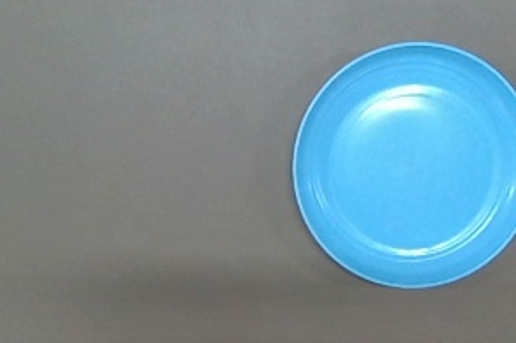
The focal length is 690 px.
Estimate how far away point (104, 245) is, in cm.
57.2
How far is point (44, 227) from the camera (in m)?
0.567
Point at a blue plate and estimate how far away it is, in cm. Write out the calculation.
Pixel: (416, 155)
Edge pixels: (414, 43), (414, 287)
Size in the image = 287 - 43 = 244 px
Real size ~ 19.7 cm
Distance = focal length * real size / size in the image = 690 * 19.7 / 244 = 55.7 cm
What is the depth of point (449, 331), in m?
0.595
